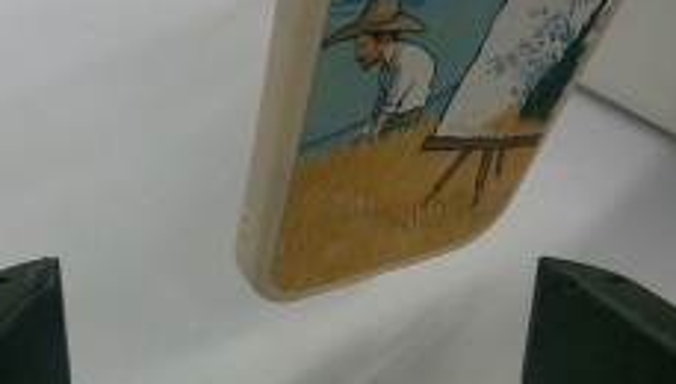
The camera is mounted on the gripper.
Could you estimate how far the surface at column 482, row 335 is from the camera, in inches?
Around 8.2 in.
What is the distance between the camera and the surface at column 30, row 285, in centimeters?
Around 8.5 cm.
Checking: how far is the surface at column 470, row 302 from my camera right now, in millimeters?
Around 216 mm.
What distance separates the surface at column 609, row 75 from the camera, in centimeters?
Around 28.4 cm.
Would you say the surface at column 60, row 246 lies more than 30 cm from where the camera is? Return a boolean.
False
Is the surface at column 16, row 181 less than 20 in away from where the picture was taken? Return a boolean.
True
